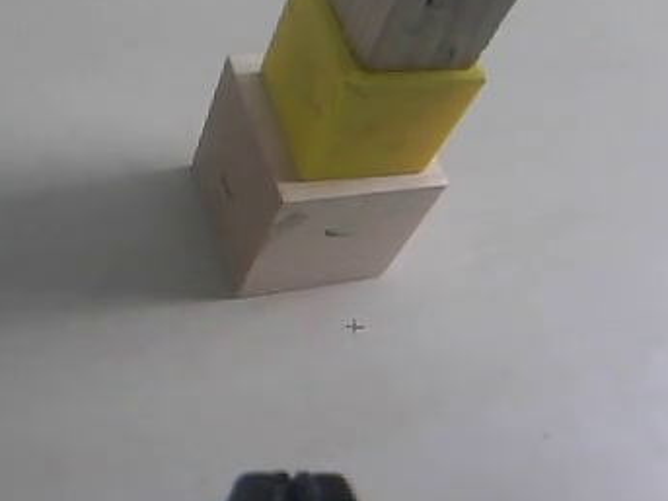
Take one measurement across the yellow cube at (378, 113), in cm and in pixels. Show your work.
Actual span ~ 8.1 cm
Edges: (270, 46), (437, 150)
Apparent span = sqrt((437 - 270)**2 + (150 - 46)**2) = 197 px
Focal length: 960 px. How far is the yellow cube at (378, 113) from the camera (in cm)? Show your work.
Distance from the camera = focal length * actual span / apparent span = 960 * 8.1 / 197 = 39.5 cm
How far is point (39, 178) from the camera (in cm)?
44.9
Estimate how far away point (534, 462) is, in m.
0.445
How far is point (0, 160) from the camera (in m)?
0.449
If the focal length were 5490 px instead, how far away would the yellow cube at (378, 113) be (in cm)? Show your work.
Distance from the camera = focal length * actual span / apparent span = 5490 * 8.1 / 197 = 225.7 cm
